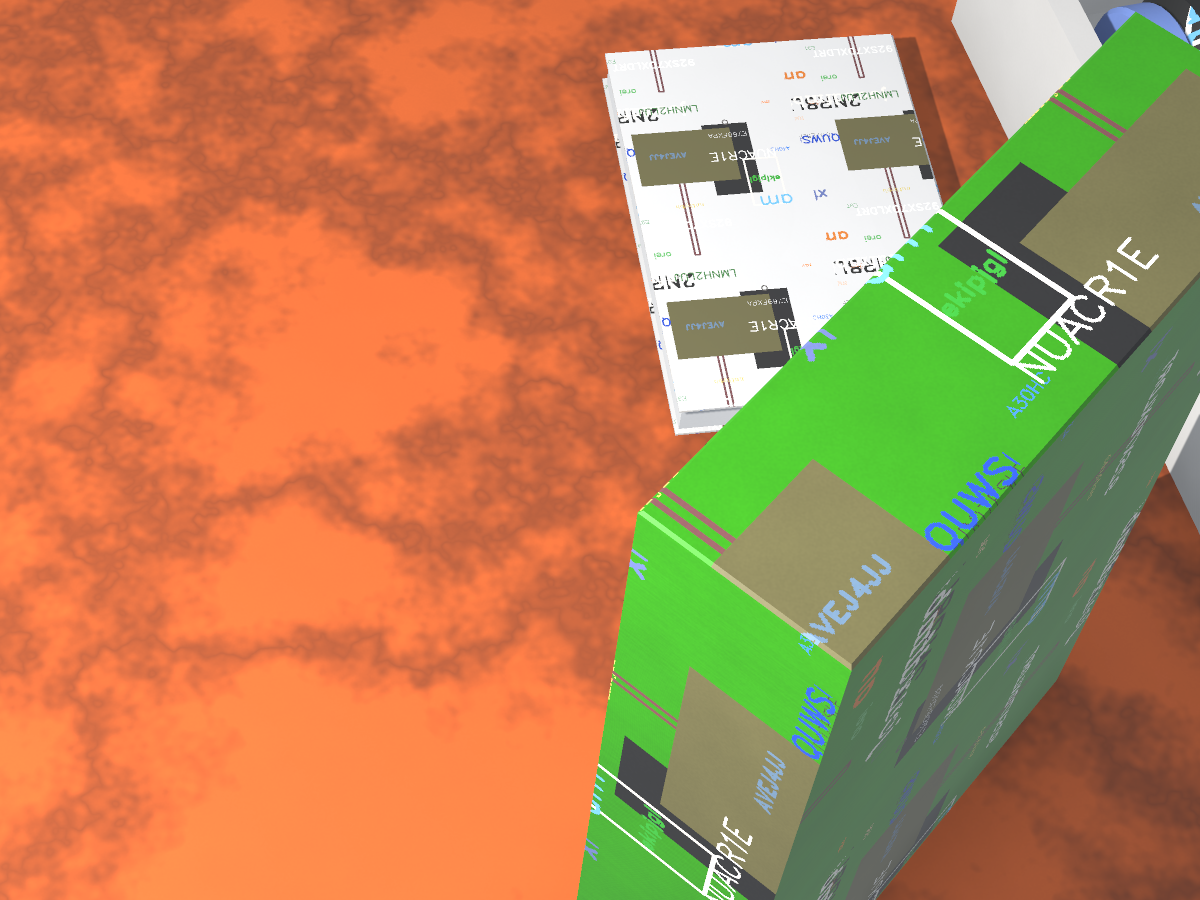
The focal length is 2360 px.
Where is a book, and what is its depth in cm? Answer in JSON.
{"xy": [761, 199], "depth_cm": 89.7}
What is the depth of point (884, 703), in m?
0.538
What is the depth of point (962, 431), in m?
0.513
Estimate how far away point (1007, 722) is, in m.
0.764
